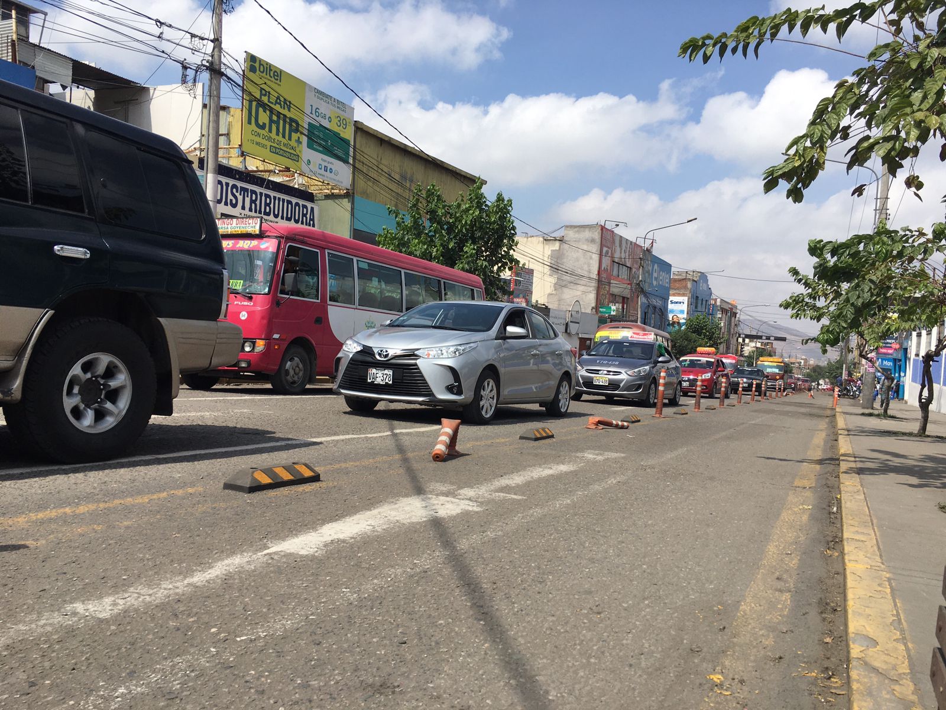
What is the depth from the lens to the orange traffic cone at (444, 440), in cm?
688.3
